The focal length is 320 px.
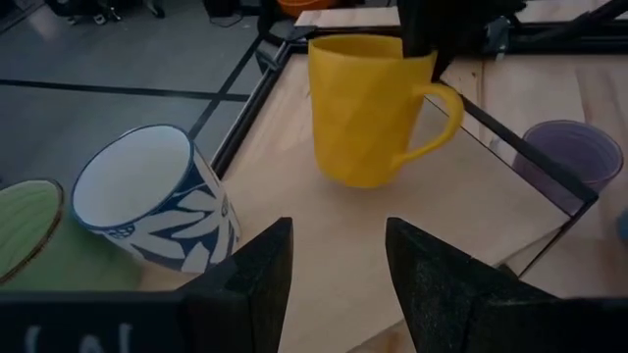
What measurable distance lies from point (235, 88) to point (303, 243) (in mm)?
2116

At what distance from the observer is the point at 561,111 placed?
0.478m

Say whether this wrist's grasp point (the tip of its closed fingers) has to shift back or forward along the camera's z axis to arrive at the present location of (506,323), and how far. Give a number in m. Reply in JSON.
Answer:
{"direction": "back", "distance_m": 0.059}

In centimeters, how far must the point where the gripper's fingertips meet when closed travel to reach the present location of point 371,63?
12.1

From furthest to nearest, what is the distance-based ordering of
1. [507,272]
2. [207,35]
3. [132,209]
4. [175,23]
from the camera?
[175,23] → [207,35] → [507,272] → [132,209]

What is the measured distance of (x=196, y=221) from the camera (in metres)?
0.212

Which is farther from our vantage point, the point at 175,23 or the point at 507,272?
the point at 175,23

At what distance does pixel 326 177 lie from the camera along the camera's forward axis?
307mm

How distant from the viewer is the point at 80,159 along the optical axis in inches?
80.07

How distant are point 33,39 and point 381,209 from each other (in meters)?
4.571

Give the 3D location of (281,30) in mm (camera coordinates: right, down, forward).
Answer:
(-282, -1199, 2549)

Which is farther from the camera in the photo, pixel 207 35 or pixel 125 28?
pixel 125 28

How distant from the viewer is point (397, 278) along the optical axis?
0.312 ft

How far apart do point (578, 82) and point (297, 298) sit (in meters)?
0.565

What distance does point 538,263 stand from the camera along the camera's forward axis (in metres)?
0.361

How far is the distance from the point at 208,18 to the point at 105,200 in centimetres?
323.4

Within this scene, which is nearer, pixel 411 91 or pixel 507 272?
pixel 411 91

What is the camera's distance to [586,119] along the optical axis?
462 mm

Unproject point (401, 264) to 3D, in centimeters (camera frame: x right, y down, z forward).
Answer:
(2.5, 2.4, 9.1)

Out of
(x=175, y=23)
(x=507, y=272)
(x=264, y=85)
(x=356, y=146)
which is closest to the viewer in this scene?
(x=356, y=146)

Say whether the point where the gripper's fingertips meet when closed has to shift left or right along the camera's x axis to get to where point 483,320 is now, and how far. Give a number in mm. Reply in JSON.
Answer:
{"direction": "right", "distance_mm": 20}

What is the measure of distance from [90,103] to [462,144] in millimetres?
2887

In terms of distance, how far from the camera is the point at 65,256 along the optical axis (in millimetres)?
200

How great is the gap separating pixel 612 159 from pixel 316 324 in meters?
0.330

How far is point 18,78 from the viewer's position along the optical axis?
9.484 ft

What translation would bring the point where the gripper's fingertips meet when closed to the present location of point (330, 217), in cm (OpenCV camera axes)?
(0.2, 1.4, 17.1)

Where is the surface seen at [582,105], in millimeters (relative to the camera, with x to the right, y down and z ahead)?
(404, -113, 477)
